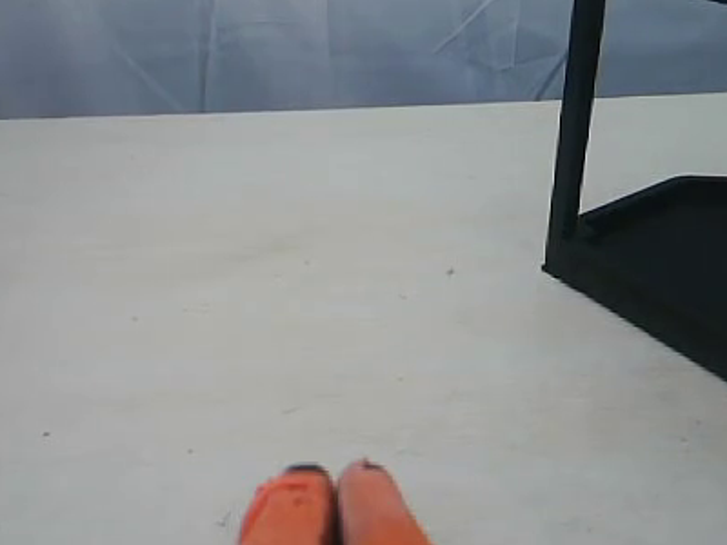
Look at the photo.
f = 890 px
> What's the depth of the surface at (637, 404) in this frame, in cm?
41.3 cm
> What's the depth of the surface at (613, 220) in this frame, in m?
0.529 m
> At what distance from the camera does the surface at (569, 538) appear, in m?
0.345 m
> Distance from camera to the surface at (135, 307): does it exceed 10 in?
yes
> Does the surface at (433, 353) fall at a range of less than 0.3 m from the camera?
no
